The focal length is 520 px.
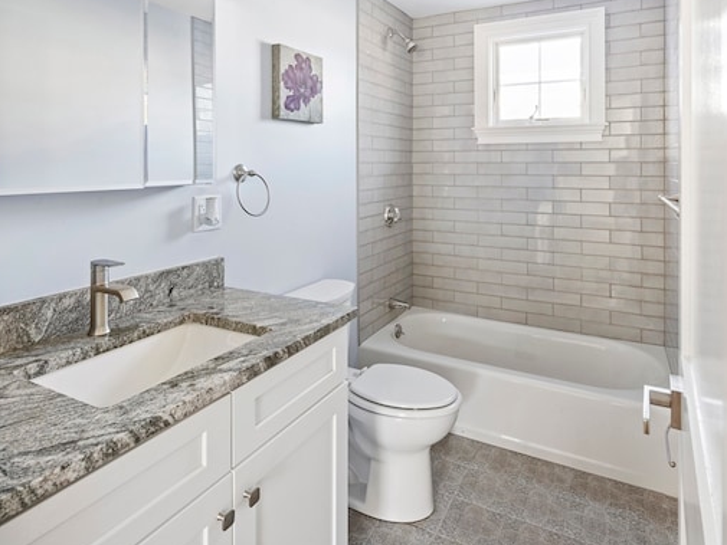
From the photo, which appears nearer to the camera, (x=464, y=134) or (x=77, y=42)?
(x=77, y=42)

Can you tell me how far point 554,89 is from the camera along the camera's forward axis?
3081 millimetres

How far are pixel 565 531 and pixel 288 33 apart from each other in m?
2.34

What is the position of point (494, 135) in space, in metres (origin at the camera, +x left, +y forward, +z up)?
(-0.84, 3.26, 0.87)

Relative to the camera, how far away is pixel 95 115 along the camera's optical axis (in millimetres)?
1512

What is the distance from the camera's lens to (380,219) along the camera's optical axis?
126 inches

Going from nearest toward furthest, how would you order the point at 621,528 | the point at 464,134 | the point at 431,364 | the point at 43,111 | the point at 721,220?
the point at 721,220 → the point at 43,111 → the point at 621,528 → the point at 431,364 → the point at 464,134

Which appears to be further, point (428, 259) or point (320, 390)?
point (428, 259)

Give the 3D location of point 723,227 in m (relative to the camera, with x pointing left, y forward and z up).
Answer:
(-0.33, 0.45, 0.04)

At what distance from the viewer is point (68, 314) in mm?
1481

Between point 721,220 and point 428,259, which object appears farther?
point 428,259

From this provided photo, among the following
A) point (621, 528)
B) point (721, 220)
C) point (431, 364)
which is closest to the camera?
point (721, 220)

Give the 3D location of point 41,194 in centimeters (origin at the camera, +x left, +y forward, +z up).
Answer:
(84, 143, 20)

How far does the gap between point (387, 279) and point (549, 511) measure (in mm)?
1663

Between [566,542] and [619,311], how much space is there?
5.16ft

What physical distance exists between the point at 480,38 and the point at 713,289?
3104mm

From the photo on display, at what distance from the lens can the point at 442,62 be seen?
339cm

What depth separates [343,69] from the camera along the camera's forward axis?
8.83 feet

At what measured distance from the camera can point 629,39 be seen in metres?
2.81

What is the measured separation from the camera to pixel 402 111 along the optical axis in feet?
11.2

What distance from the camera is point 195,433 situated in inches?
41.5

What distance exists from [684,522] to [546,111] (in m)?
2.67

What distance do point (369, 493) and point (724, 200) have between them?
6.51 ft
